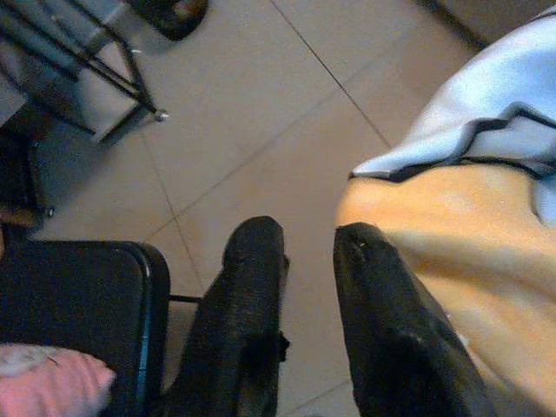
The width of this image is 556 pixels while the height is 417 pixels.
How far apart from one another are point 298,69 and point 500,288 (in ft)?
3.13

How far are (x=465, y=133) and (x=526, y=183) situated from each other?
1.17 inches

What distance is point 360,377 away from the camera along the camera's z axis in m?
0.07

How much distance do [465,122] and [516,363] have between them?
0.09m

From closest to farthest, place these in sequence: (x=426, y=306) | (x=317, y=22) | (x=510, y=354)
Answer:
(x=426, y=306) < (x=510, y=354) < (x=317, y=22)

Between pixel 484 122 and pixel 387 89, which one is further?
pixel 387 89

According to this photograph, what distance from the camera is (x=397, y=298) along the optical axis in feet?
0.21

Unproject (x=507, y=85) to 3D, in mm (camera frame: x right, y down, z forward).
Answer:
(96, -53, 152)

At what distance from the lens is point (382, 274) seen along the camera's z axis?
70 millimetres

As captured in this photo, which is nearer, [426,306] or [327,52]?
[426,306]

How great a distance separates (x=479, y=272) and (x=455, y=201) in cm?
2.5

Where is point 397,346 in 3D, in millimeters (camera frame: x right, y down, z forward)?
(19, 23, 59)

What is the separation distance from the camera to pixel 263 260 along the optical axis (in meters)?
0.08

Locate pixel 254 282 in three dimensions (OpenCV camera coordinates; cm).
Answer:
(-0.5, 1.4, 6.9)

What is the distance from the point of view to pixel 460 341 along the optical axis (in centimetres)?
6.3

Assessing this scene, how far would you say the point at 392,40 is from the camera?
87.7cm

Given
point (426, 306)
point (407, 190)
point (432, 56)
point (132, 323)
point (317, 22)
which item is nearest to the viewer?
point (426, 306)

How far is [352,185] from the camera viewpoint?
0.434 ft

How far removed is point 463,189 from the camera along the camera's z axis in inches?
4.91

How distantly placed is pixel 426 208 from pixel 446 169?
26mm

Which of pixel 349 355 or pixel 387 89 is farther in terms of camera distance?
pixel 387 89

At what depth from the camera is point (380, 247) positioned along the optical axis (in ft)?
0.26

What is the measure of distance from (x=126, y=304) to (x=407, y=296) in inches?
19.45
